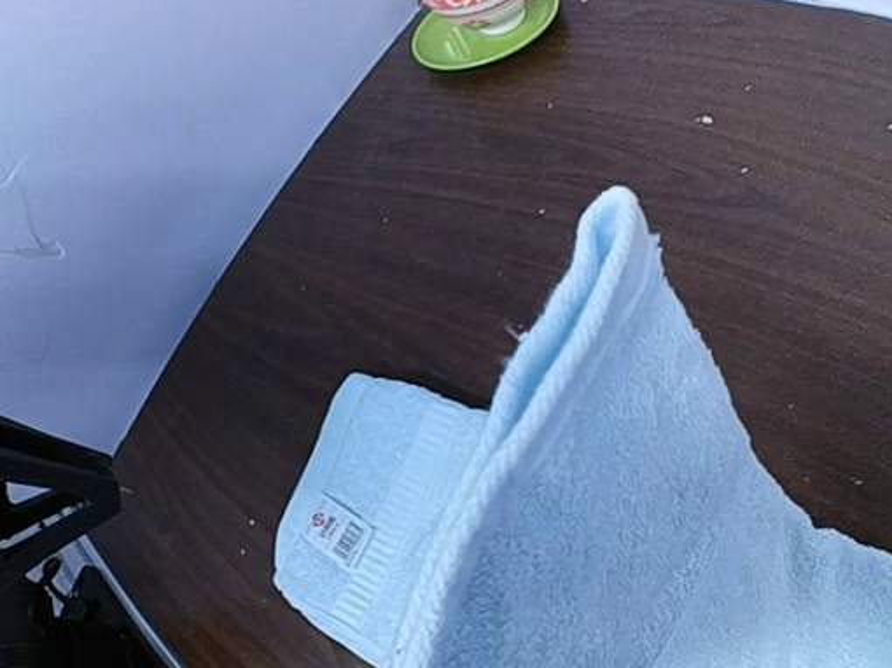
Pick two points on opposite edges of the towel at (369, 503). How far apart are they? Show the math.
Actual size ~ 16.1 cm
Edges: (318, 628), (417, 387)
Size in the image = sqrt((417 - 318)**2 + (628 - 387)**2) = 261 px
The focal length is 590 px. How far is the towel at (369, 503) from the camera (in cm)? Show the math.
Depth = focal length * actual size / size in the image = 590 * 16.1 / 261 = 36.4 cm
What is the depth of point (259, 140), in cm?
57.3
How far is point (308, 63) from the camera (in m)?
0.580
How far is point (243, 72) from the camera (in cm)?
53.2
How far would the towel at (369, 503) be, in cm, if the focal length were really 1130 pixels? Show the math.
Depth = focal length * actual size / size in the image = 1130 * 16.1 / 261 = 69.7 cm
